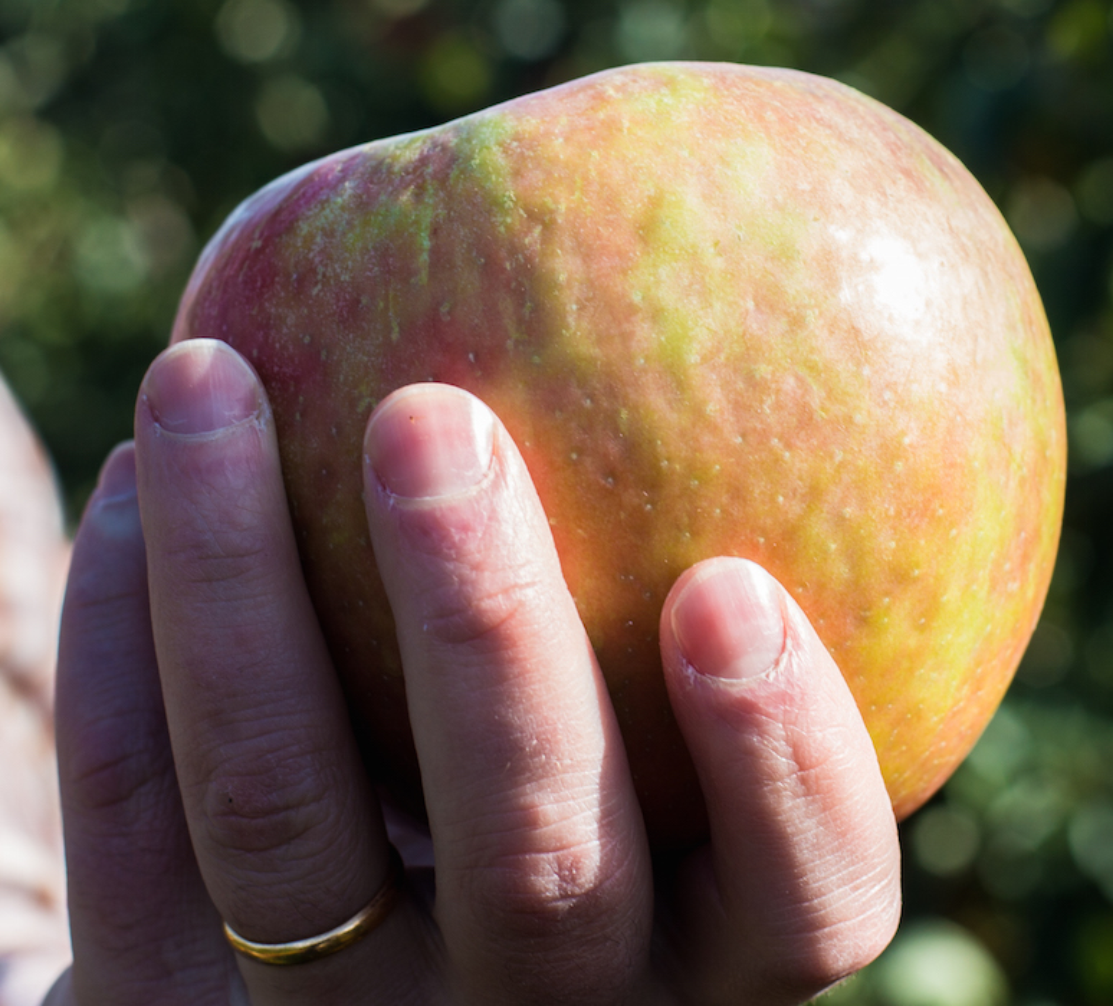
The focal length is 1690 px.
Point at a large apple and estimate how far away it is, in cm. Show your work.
Location: (678, 380)
Edge pixels: (225, 229), (1059, 516)
Apparent size = sqrt((1059 - 225)**2 + (516 - 229)**2) = 882 px
Physical size ~ 8.9 cm
Depth = focal length * physical size / apparent size = 1690 * 8.9 / 882 = 17.1 cm
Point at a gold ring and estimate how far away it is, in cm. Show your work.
Location: (332, 936)
Edge pixels: (252, 959), (401, 890)
Apparent size = sqrt((401 - 252)**2 + (959 - 890)**2) = 164 px
Physical size ~ 1.8 cm
Depth = focal length * physical size / apparent size = 1690 * 1.8 / 164 = 18.5 cm
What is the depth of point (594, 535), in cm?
16.7
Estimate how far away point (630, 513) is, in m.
0.166
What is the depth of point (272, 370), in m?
0.175
